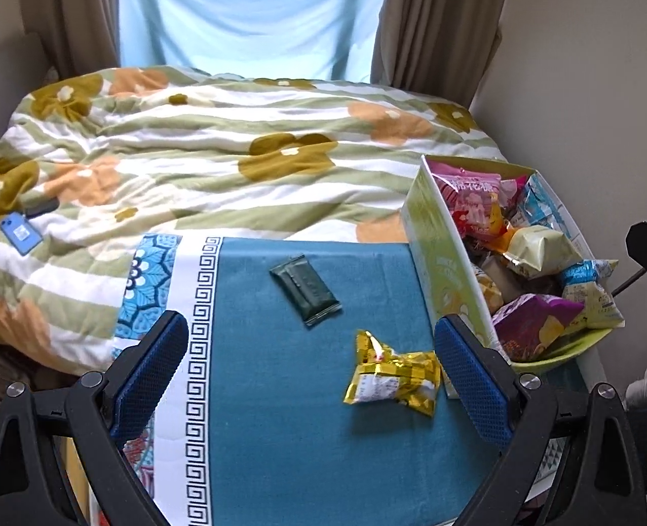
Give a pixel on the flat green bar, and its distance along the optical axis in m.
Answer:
(306, 290), 0.395 m

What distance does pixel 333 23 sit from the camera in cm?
112.0

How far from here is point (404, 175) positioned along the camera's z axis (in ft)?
2.75

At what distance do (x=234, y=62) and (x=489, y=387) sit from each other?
1538 mm

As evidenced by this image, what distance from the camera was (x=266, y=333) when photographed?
36.6 centimetres

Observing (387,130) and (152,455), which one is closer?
(152,455)

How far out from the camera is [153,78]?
0.92 metres

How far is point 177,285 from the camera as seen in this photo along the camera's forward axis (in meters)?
0.38

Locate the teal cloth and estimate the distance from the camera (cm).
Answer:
(312, 466), 28.3 cm

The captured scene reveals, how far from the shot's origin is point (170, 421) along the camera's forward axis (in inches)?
11.21

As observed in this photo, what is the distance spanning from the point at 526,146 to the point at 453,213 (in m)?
0.99

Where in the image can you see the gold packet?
(392, 377)

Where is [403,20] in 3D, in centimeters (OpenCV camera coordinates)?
(34.7, -99.2, 98.0)

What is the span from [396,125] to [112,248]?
2.985 ft

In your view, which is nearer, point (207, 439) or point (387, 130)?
point (207, 439)

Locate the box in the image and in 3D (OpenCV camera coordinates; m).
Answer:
(439,263), at (0.141, 0.003, 0.364)

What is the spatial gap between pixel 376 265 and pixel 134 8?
152.0 cm

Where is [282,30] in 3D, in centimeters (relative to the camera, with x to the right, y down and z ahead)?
(-17.6, -103.3, 111.4)

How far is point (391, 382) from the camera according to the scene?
1.004ft

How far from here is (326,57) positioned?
1.26 m
